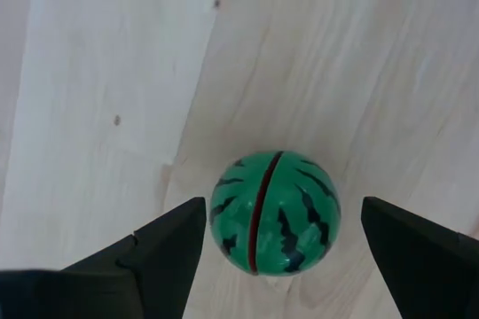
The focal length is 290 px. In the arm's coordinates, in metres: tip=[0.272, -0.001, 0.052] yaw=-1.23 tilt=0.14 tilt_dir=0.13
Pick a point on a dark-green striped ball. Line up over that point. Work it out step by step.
Dark-green striped ball: at (274, 213)
Spot straight below the gripper: (284, 204)
Error right in the picture: about -0.004 m
Error up in the picture: about -0.004 m
Picture right, in the arm's axes = (cos(yaw), sin(yaw)) = (cos(-1.23), sin(-1.23)) = (0.334, -0.942)
Picture up, in the arm's axes = (-sin(yaw), cos(yaw)) = (0.942, 0.334)
Move = error right * picture right + error up * picture up = -0.004 * (0.334, -0.942) + (-0.004) * (0.942, 0.334) = (-0.005, 0.002) m
Goal = tip + move = (0.272, -0.001) + (-0.005, 0.002) = (0.267, 0.001) m
Length of the move = sqrt((-0.005)^2 + 0.002^2) = 0.005 m
Lined up already (within 0.02 m)? 0.005 < 0.02, so yes
